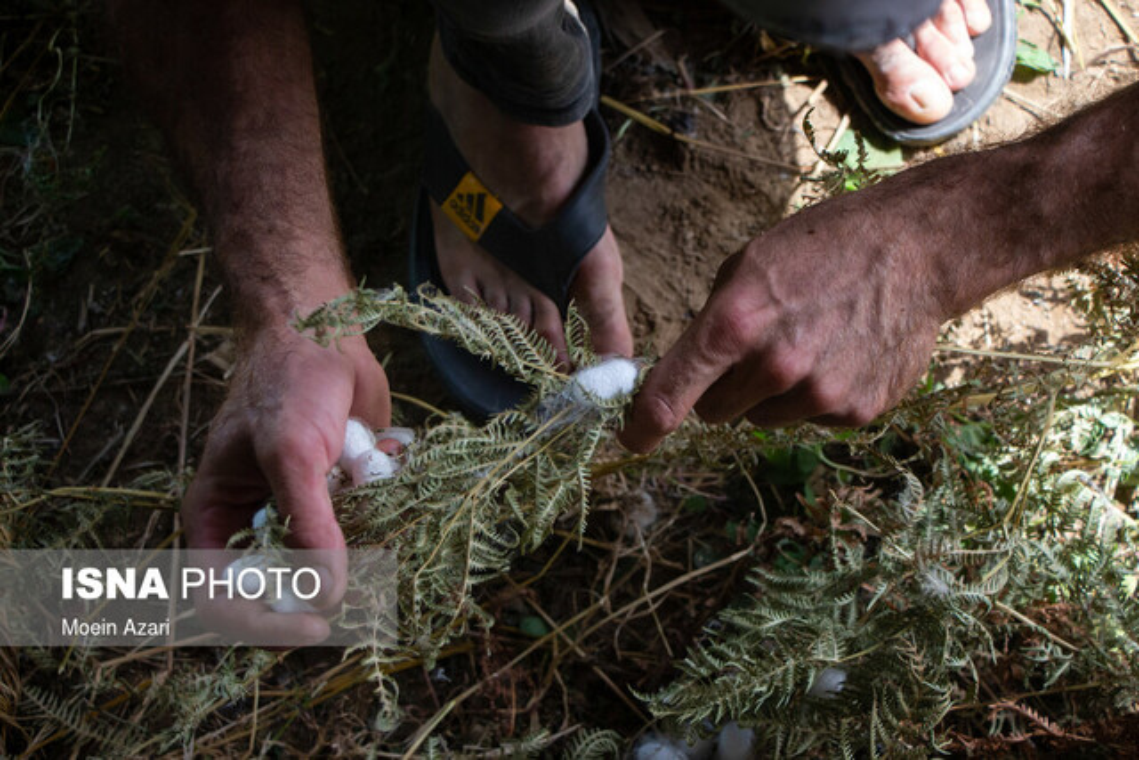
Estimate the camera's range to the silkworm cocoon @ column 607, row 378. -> 51.6 cm
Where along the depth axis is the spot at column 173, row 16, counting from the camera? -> 64.5 cm
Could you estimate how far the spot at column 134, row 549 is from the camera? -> 72.4 cm
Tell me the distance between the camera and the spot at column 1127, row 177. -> 50.7 cm
